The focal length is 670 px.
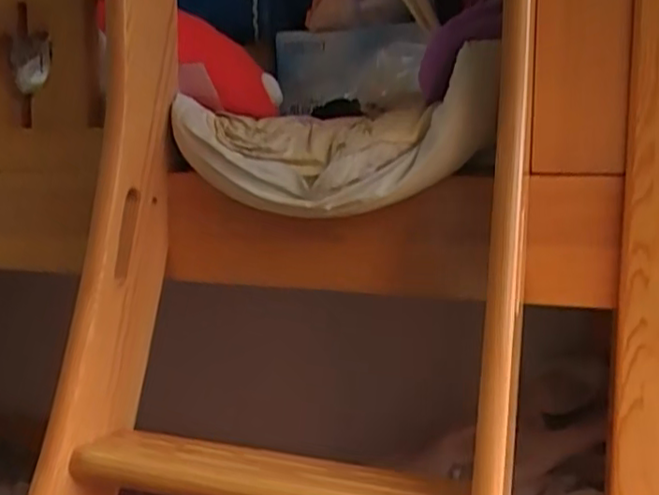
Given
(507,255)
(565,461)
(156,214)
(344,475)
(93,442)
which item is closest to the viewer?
(507,255)

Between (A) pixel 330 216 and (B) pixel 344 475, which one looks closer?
(B) pixel 344 475

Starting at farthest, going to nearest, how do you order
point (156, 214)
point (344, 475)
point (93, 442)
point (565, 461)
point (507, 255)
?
point (565, 461) > point (156, 214) > point (93, 442) > point (344, 475) > point (507, 255)

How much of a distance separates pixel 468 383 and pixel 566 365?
2.000 feet

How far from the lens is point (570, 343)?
1.358 m

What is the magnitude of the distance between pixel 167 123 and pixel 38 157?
192 millimetres

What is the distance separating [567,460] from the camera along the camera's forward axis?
1.141 meters

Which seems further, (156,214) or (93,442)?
(156,214)

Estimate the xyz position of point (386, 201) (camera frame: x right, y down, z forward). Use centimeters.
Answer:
(5.1, -4.2, 59.7)

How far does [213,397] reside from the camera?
1.034 m

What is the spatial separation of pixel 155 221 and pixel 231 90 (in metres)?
0.322

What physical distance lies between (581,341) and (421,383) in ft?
2.096

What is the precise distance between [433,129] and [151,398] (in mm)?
738

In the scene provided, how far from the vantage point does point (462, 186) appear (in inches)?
22.72

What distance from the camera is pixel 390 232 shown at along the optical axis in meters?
0.598

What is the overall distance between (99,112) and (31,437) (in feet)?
5.244

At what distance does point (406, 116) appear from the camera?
0.595m

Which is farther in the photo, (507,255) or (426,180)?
(426,180)

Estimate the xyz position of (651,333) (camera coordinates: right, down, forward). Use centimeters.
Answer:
(27.5, 7.3, 56.0)

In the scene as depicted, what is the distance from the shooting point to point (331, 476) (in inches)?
21.88

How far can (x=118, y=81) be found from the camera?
2.202 feet

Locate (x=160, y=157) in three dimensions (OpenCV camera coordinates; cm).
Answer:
(-17.9, -9.6, 71.2)

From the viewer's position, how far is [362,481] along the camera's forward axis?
0.549m
